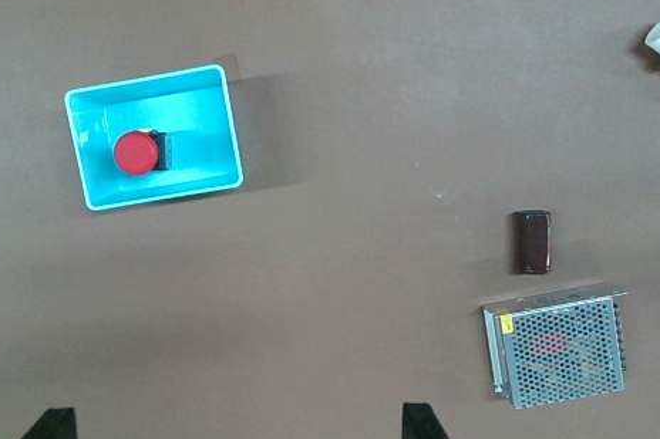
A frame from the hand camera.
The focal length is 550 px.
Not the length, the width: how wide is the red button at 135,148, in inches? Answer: It measures about 1.5 inches.
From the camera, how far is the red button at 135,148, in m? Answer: 0.478 meters.
